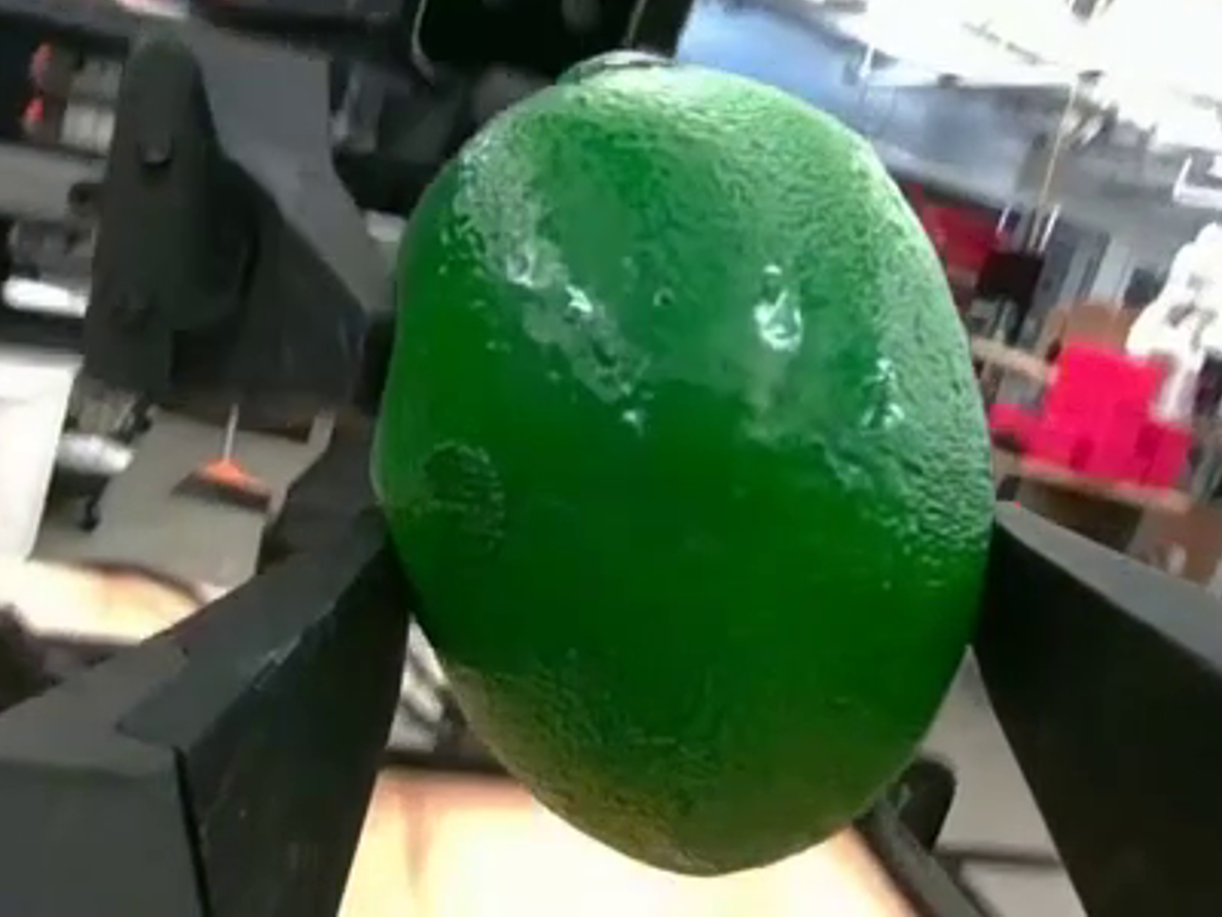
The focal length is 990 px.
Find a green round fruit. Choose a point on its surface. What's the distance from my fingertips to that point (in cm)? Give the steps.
Where the fingertips would meet: at (680, 540), depth ≈ 10.9 cm
Green round fruit: at (685, 493), depth ≈ 8.1 cm
Forward = object depth - fingertip depth = 8.1 - 10.9 = -2.8 cm
Right of the fingertips ≈ -0.2 cm
Down from the fingertips ≈ -0.9 cm
Total distance = sqrt(forward^2 + right^2 + down^2) = sqrt((-2.8)^2 + (-0.2)^2 + (-0.9)^2) = 2.9 cm
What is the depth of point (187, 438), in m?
3.211
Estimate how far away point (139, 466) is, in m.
2.907
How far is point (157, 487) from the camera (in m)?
2.809
